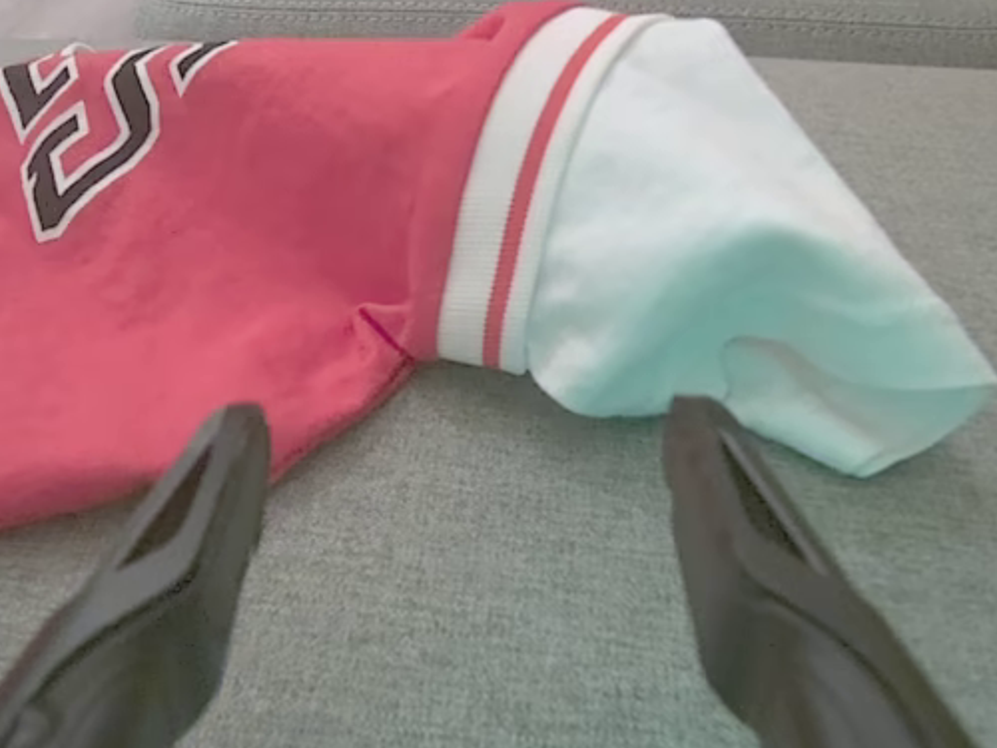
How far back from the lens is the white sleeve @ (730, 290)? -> 6.6 in
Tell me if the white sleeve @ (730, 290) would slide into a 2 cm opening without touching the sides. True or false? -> false
